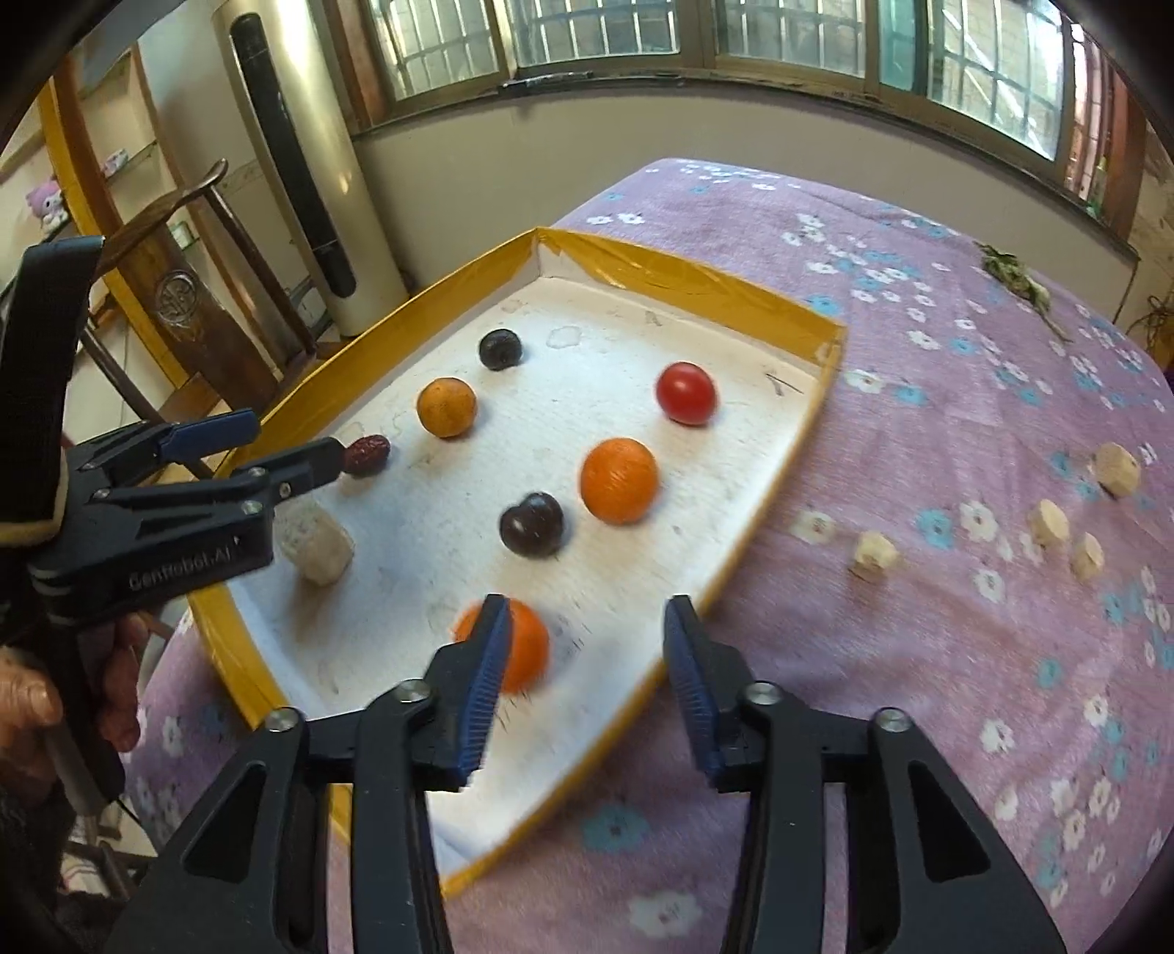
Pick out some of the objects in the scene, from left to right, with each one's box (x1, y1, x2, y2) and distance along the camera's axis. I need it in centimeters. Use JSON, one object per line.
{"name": "white yellow-edged tray", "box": [192, 229, 845, 891], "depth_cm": 25.1}
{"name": "small wooden block", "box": [274, 495, 354, 586], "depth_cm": 17.3}
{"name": "orange fruit", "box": [417, 377, 477, 438], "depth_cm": 21.5}
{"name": "orange fruit", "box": [453, 598, 550, 694], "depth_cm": 14.6}
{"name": "dark purple fruit", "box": [478, 329, 522, 371], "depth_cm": 24.9}
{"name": "dark purple fruit", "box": [499, 492, 564, 557], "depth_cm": 17.8}
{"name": "orange fruit", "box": [580, 438, 659, 525], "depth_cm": 17.7}
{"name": "red tomato", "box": [656, 362, 718, 426], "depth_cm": 20.8}
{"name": "small wooden block", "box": [850, 531, 900, 582], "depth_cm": 15.6}

